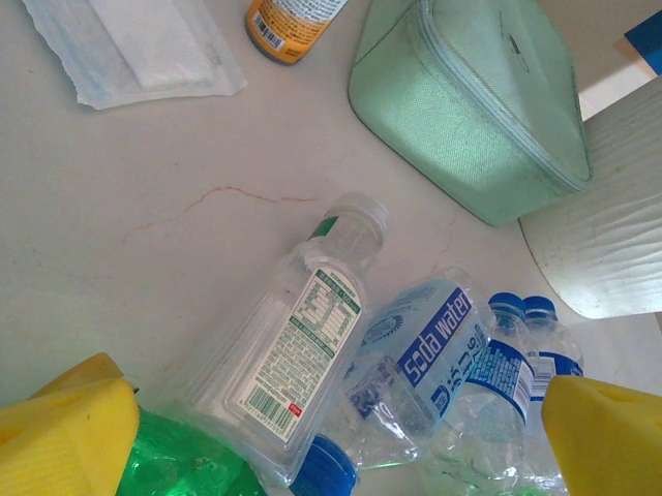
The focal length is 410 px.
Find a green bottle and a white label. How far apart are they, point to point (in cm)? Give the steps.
Green bottle: at (176, 460), depth ≈ 13.5 cm
White label: at (279, 392), depth ≈ 15.6 cm
Offset in the image plane ≈ 3.6 cm
Depth offset = 15.6 − 13.5 = 2.1 cm
Distance = √(offset in the image plane² + depth offset²) = √(3.6² + 2.1²) = 4.2 cm
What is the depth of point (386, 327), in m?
0.227
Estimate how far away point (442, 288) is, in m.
0.246
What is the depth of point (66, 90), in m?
0.204
